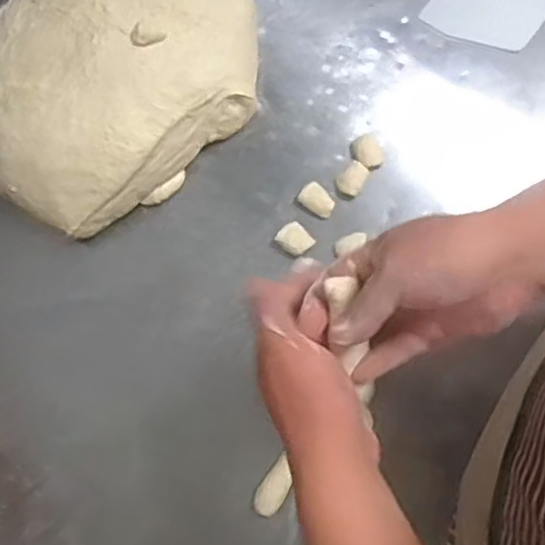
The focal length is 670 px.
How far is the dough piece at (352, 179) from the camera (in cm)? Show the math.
Edges: (365, 166), (340, 194)
Actual size ≈ 4.0 cm
Size in the image = √((365 - 340)² + (194 - 166)²) = 38 px
Distance from the camera = focal length · actual size / size in the image = 670 · 4.0 / 38 = 70.5 cm
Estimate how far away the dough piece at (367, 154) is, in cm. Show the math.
Edges: (369, 133), (369, 169)
Actual size ≈ 4.0 cm
Size in the image = 169 - 133 = 36 px
Distance from the camera = focal length · actual size / size in the image = 670 · 4.0 / 36 = 74.4 cm
